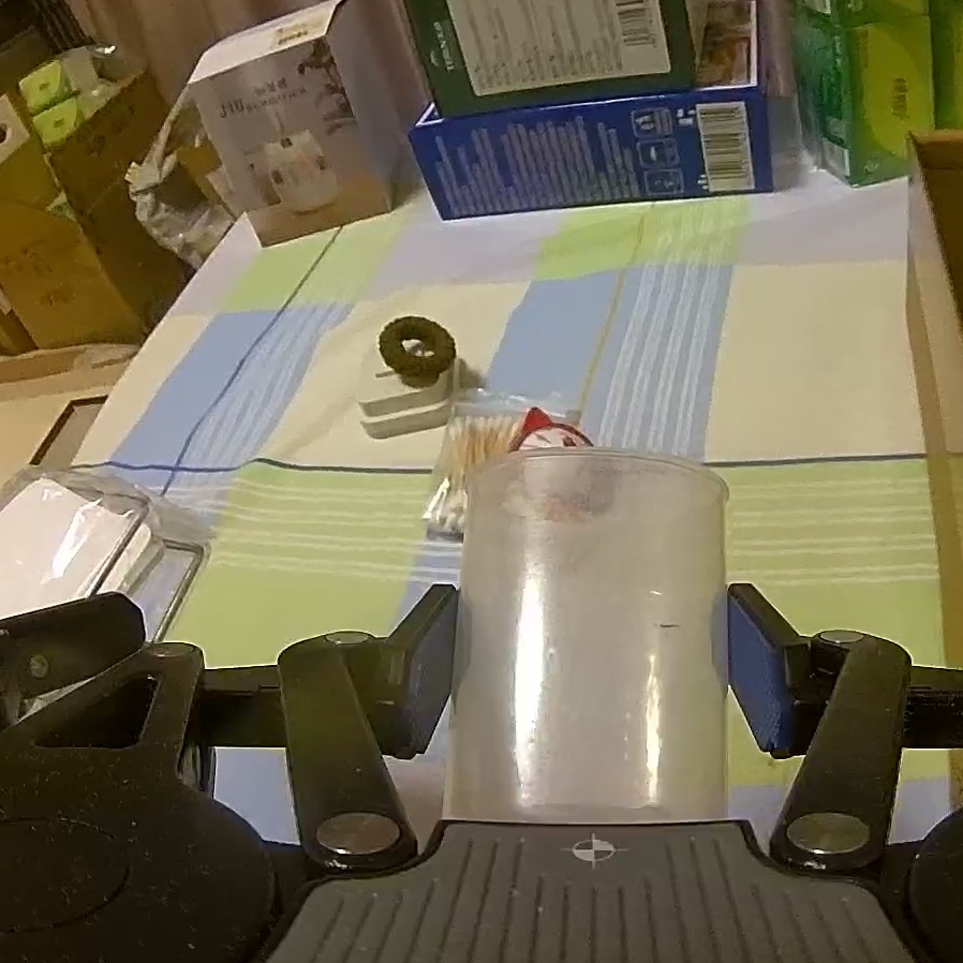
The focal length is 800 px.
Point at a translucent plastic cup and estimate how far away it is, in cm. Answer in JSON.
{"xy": [591, 619], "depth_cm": 12.1}
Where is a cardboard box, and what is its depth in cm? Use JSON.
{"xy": [698, 141], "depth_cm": 56.7}
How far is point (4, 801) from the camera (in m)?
0.050
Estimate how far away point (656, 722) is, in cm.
11.4
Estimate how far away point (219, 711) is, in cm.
8.3
